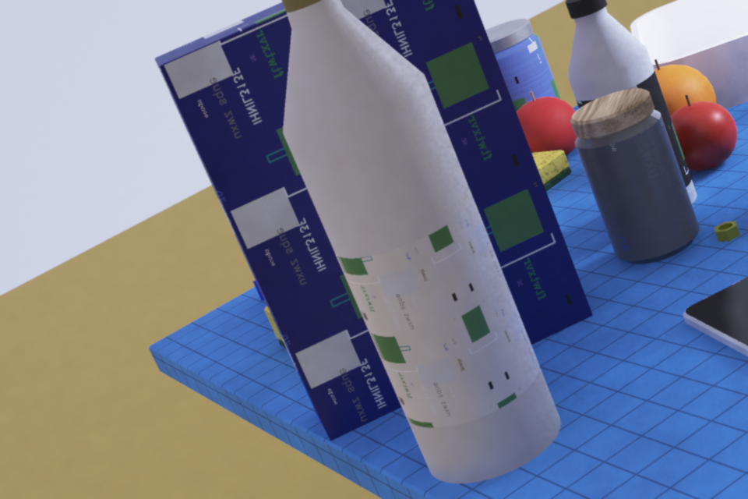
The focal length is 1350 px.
From the lens, the nut located at (x=727, y=231) is about 98.6 cm away.
The distance of the spot at (x=353, y=315) from the bottle located at (x=413, y=247) is about 17.5 cm.
The range from the camera to the bottle located at (x=413, y=247) is 75.7 cm.
The distance between the lens and the jar located at (x=634, y=176) is 97.9 cm.
From the lens, the spot at (x=626, y=99) is about 99.0 cm away.
The camera's distance to the spot at (x=478, y=161) comes out to 91.7 cm.
Seen from the camera, the spot at (x=316, y=123) lies at a depth of 74.1 cm.
